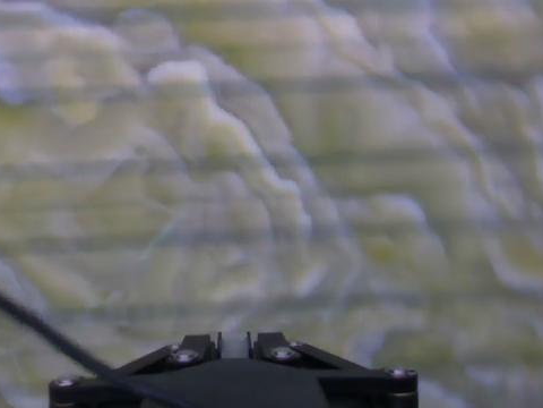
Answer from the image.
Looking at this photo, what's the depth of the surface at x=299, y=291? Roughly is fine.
Its depth is about 11 inches.
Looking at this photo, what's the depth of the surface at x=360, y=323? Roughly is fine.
Its depth is about 11 inches.
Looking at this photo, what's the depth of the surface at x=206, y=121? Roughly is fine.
Its depth is about 11 inches.
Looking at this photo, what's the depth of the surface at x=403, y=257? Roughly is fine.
Its depth is about 11 inches.
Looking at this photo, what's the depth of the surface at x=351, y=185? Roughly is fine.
Its depth is about 11 inches.
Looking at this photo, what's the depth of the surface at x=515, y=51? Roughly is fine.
Its depth is about 11 inches.
